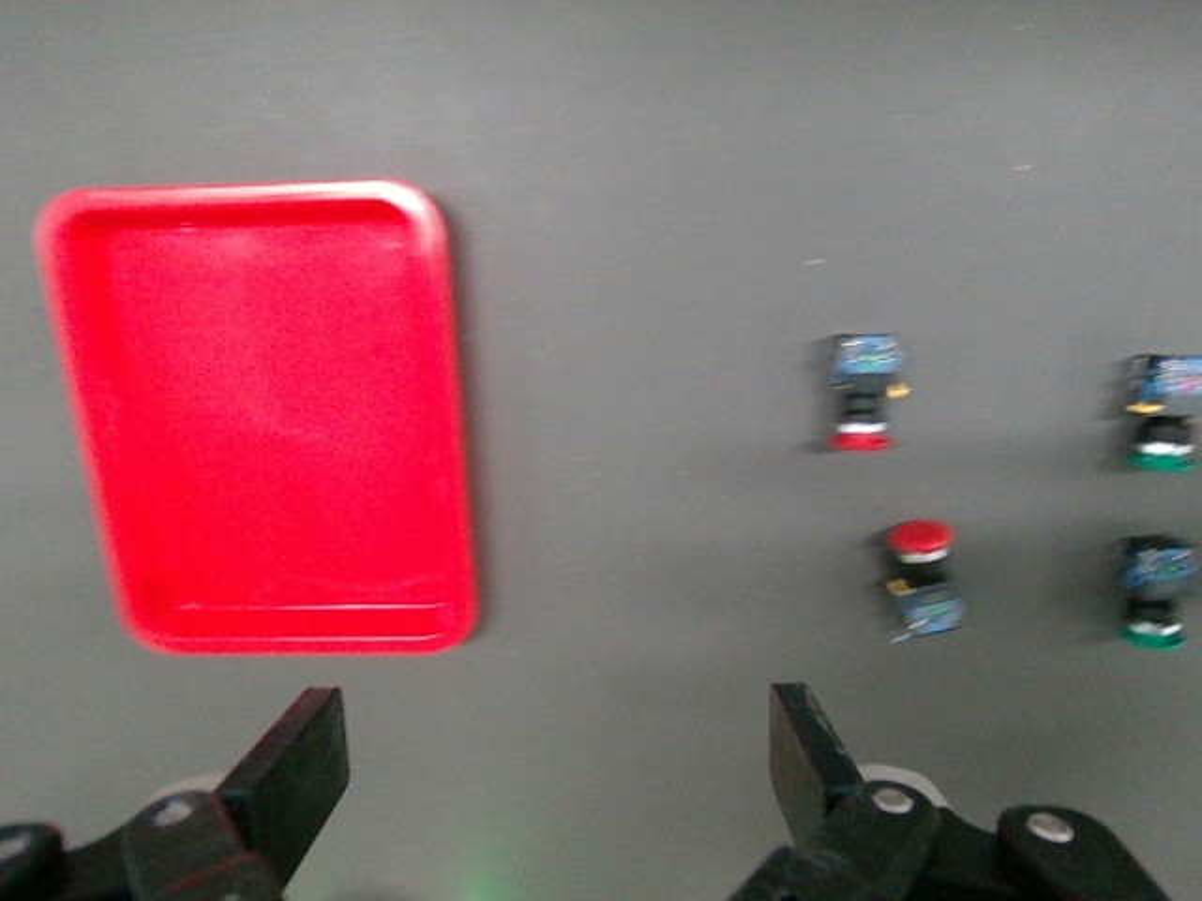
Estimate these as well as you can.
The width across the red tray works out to 11in.
